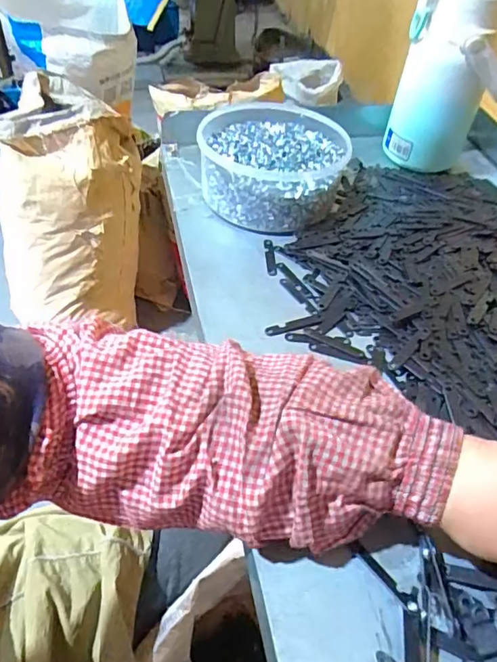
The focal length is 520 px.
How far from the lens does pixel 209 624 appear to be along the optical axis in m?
0.945

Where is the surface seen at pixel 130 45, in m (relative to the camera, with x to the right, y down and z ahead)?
(-0.299, -0.724, 1.328)

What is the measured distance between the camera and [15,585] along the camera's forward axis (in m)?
0.470

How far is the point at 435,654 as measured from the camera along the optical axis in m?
0.271

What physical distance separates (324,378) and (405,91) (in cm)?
43.6

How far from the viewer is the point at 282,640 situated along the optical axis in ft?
0.890

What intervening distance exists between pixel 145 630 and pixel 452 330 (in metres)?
0.401

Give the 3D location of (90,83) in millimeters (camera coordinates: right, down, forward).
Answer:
(-444, -695, 1473)

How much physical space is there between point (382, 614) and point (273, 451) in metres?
0.111

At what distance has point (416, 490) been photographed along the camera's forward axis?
0.270 m

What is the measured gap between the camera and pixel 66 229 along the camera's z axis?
3.894ft

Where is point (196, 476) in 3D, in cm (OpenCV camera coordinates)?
(-2.8, 7.8, 28.1)

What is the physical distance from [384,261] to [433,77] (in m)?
0.238

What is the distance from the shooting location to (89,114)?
1.117 m

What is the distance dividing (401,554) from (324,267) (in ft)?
0.839

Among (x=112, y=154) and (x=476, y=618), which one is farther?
(x=112, y=154)

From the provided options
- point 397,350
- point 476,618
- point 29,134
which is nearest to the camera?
point 476,618

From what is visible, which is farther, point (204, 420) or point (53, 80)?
point (53, 80)

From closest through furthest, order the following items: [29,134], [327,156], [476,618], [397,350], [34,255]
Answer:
1. [476,618]
2. [397,350]
3. [327,156]
4. [29,134]
5. [34,255]

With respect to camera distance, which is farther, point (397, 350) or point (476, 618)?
point (397, 350)

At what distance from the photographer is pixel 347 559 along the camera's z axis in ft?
0.997

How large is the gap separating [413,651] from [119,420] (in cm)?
19.6

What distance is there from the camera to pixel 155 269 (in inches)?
62.40
